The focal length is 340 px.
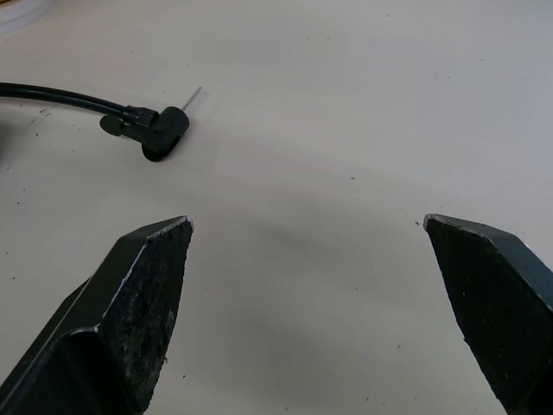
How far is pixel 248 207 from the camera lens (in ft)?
0.563

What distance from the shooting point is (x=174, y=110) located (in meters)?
0.196

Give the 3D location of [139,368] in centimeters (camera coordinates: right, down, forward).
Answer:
(-2.6, 3.1, 6.5)

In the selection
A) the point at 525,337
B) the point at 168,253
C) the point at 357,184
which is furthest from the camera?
the point at 357,184

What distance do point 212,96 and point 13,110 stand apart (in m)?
0.118

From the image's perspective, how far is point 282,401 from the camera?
0.297 ft

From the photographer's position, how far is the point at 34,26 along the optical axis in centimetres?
25.2

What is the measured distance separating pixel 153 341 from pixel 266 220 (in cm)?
9.8

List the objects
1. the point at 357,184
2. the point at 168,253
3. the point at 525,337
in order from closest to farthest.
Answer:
the point at 525,337 < the point at 168,253 < the point at 357,184

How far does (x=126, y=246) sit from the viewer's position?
0.231ft

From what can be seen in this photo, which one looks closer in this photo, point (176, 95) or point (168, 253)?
point (168, 253)

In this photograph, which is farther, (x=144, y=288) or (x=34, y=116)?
(x=34, y=116)

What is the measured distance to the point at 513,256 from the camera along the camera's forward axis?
0.068 m

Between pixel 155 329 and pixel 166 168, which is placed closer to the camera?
pixel 155 329

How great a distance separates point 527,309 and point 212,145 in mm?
169

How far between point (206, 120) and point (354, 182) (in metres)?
0.097

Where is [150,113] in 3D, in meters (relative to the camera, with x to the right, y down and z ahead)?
(-0.070, -0.051, 0.191)

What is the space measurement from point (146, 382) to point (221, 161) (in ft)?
0.456

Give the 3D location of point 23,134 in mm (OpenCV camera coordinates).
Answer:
(-144, -41, 194)

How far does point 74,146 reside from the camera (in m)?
0.191

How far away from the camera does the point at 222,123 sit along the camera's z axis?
8.25 inches

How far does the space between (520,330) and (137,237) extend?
0.078 m

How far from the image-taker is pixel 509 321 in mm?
66
